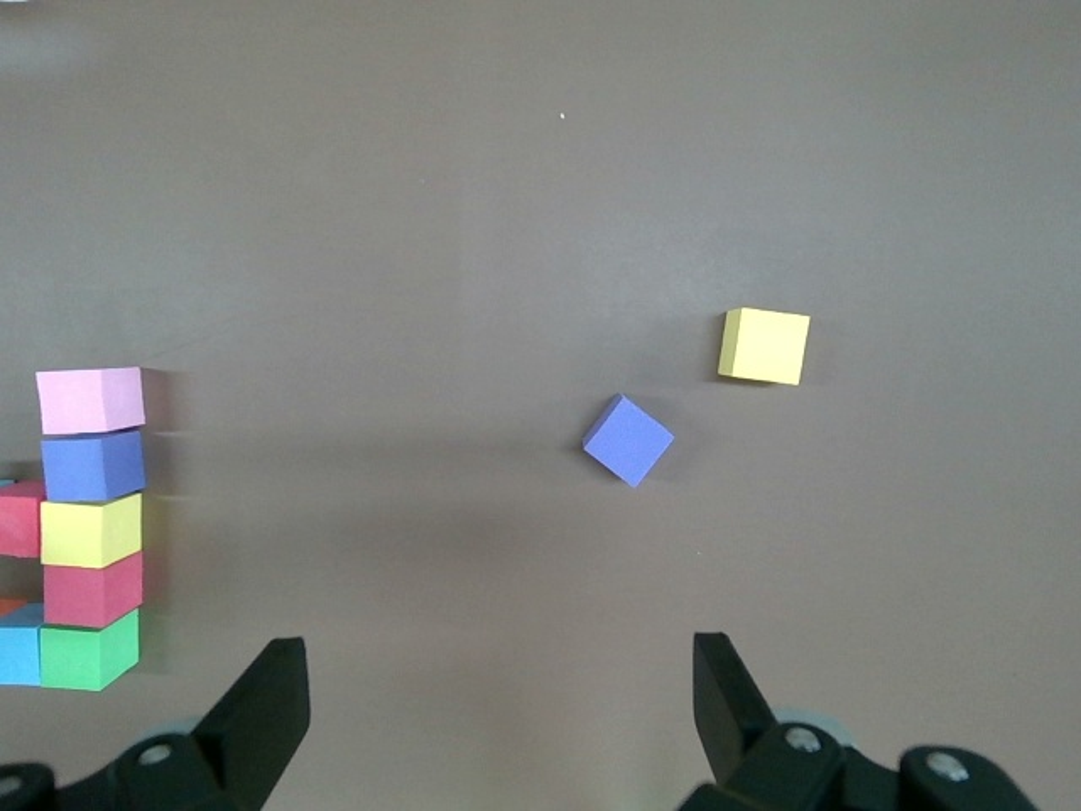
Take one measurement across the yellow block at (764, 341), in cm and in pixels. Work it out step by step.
Real size ~ 6.1 cm
Opposite edges: (759, 380), (768, 312)
Apparent size = sqrt((768 - 759)**2 + (380 - 312)**2) = 69 px
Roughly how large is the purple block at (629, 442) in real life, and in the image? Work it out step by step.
Real size ~ 6.6 cm
Opposite edges: (598, 417), (655, 462)
Apparent size = sqrt((655 - 598)**2 + (462 - 417)**2) = 73 px
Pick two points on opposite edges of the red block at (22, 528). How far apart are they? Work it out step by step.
Real size ~ 7.5 cm
Opposite edges: (22, 482), (22, 556)
Apparent size = 556 - 482 = 74 px
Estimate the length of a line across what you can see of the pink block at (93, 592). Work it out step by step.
Real size ~ 5.7 cm
Opposite edges: (90, 570), (99, 627)
Apparent size = sqrt((99 - 90)**2 + (627 - 570)**2) = 58 px
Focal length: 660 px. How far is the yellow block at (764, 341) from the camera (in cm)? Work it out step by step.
Distance = focal length * real size / apparent size = 660 * 6.1 / 69 = 58.3 cm
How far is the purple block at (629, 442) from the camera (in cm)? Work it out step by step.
Distance = focal length * real size / apparent size = 660 * 6.6 / 73 = 59.7 cm
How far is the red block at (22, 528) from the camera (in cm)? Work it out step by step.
Distance = focal length * real size / apparent size = 660 * 7.5 / 74 = 66.9 cm
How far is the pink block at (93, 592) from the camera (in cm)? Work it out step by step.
Distance = focal length * real size / apparent size = 660 * 5.7 / 58 = 64.9 cm
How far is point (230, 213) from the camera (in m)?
0.648
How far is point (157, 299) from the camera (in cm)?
66.1
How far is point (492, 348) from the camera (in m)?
0.651
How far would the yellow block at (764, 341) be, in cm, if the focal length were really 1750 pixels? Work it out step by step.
Distance = focal length * real size / apparent size = 1750 * 6.1 / 69 = 154.7 cm
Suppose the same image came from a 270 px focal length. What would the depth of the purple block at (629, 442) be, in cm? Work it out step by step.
Distance = focal length * real size / apparent size = 270 * 6.6 / 73 = 24.4 cm
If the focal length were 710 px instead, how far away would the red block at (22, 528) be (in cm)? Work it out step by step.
Distance = focal length * real size / apparent size = 710 * 7.5 / 74 = 72.0 cm
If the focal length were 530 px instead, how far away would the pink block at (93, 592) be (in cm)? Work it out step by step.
Distance = focal length * real size / apparent size = 530 * 5.7 / 58 = 52.1 cm
